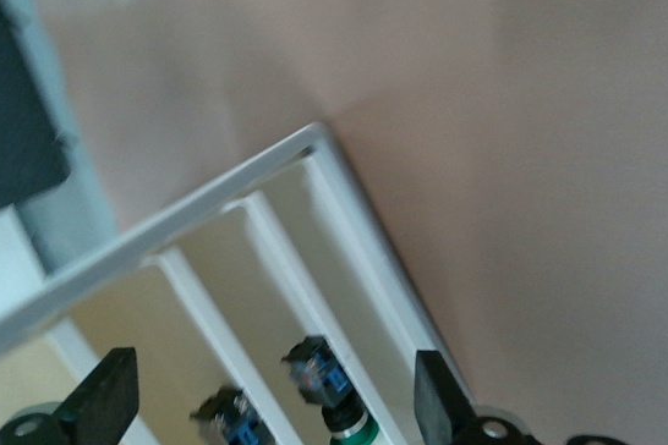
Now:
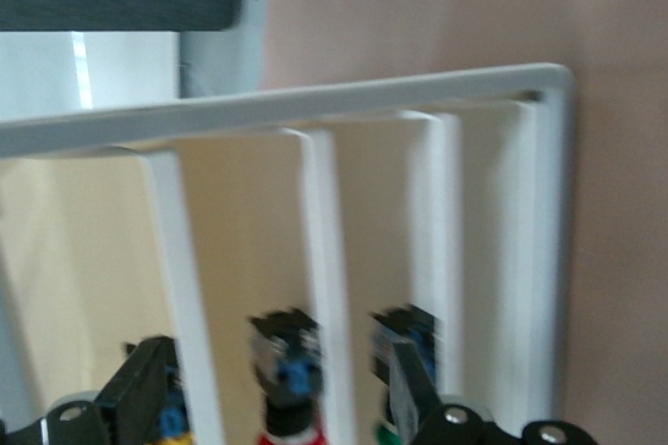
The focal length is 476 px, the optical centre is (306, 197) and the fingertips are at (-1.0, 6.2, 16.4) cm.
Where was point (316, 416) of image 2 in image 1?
out of view
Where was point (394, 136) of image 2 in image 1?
[227, 224]
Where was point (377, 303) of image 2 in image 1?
[285, 349]
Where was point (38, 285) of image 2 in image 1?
out of view
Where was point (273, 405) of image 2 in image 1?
out of view
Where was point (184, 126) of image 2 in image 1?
[66, 298]
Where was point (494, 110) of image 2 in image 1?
[287, 172]
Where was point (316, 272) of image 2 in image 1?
[218, 349]
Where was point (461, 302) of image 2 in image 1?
[333, 314]
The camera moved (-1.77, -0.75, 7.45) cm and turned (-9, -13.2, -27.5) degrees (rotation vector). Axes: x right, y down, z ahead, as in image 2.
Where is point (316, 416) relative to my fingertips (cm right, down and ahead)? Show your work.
Same point in image 1: out of view, so can't triangulate
Depth ≈ 25.5 cm
Right of the camera = (x - centre x) * depth / focal length = (316 - 306) * 25.5 / 476 = 0.5 cm
Down from the camera = (y - centre y) * depth / focal length = (416 - 197) * 25.5 / 476 = 11.7 cm
Offset = (right, down, depth) - fingertips = (0.5, 11.7, 25.5) - (-1.0, 6.2, 16.4) = (1.5, 5.5, 9.1) cm
If I closed now, would that point be between the fingertips? no
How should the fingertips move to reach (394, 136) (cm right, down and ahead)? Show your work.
Same point in image 1: (227, 224)
Lens distortion: small
Corrected for the turn = (227, 224) rotated by (9, 13.2, 27.5) degrees = (348, 138)
Shift in x = 348 - 394 = -46 px
Pixels from centre = 348 - 306 = 42 px
Depth = (focal length * move right - pixels from centre * move ahead) / shift = (476 * (-1.77) - 42 * 7.45) / (-46) = (-842.52 - 312.9) / (-46) = -1155.42 / (-46) = 25.1 cm
Right of the camera = (x - centre x) * depth / focal length = (394 - 306) * 25.1 / 476 = 4.6 cm
Down from the camera = (y - centre y) * depth / focal length = (136 - 197) * 25.1 / 476 = -3.2 cm
Offset = (right, down, depth) - fingertips = (4.6, -3.2, 25.1) - (-1.0, 6.2, 16.4) = (5.6, -9.4, 8.7) cm
If I closed now, would that point be between the fingertips? no
